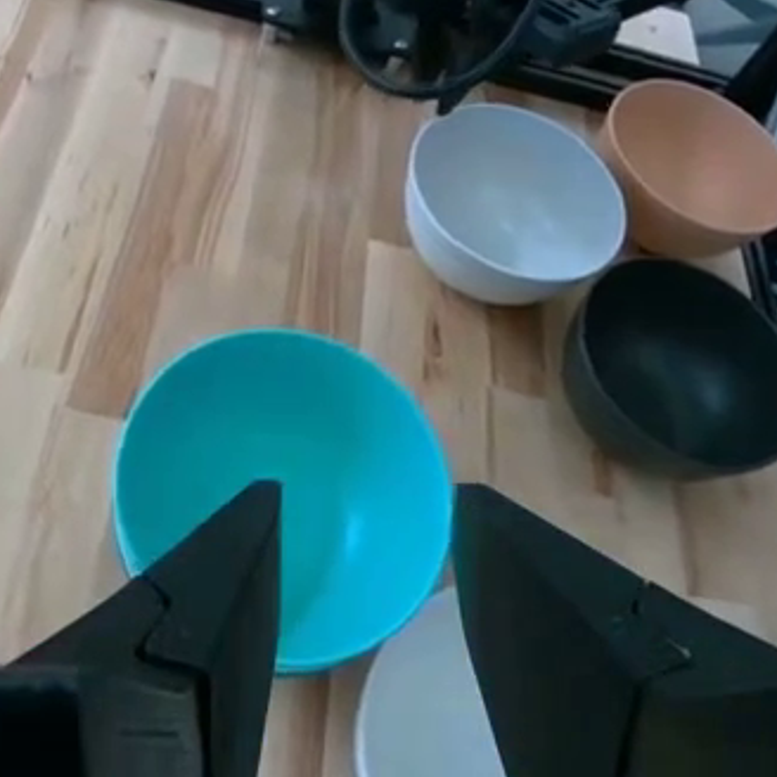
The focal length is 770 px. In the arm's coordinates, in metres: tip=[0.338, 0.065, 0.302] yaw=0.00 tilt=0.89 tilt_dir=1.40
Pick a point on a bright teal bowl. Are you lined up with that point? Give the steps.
Bright teal bowl: at (271, 406)
Spot straight below the gripper: (208, 741)
Offset right in the image ~ 0.016 m
Offset up in the image ~ 0.146 m
Image right, in the arm's axes = (cos(yaw), sin(yaw)) = (cos(0.00), sin(0.00)) = (1.000, 0.000)
Image up, in the arm's axes = (-sin(yaw), cos(yaw)) = (0.000, 1.000)
Move = offset right * image right + offset up * image up = 0.016 * (1.000, 0.000) + 0.146 * (0.000, 1.000) = (0.016, 0.146) m
New position = tip + move = (0.338, 0.065) + (0.016, 0.146) = (0.354, 0.211) m
Distance to move = sqrt(0.016**2 + 0.146**2) = 0.147 m
Lined up (within 0.02 m)? 0.147 >= 0.02, so no
